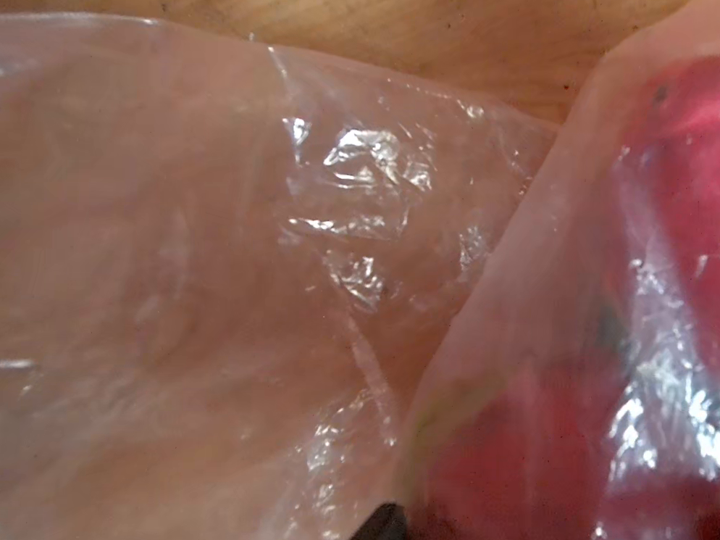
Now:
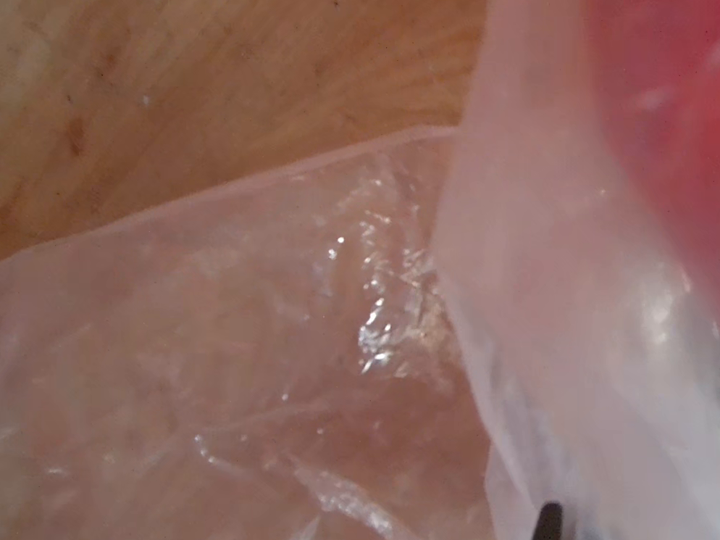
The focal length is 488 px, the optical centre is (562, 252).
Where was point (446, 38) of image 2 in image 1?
[525, 80]
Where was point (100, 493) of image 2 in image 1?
[78, 385]
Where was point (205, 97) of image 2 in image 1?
[314, 54]
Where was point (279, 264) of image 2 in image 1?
[348, 205]
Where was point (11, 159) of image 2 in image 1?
[70, 39]
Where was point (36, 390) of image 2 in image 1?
[23, 269]
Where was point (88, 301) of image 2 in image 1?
[126, 194]
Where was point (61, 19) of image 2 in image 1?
out of view
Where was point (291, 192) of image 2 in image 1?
[375, 151]
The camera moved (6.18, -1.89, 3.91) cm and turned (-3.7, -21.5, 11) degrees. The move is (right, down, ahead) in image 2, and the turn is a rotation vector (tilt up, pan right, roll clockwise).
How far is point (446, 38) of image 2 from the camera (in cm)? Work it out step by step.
In image 1: (525, 80)
Lens distortion: small, but non-square pixels can throw off triangulation
Depth ≈ 11.1 cm
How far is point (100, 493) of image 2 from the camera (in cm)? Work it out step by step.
In image 1: (78, 385)
Lens distortion: small, but non-square pixels can throw off triangulation
Depth ≈ 13.5 cm
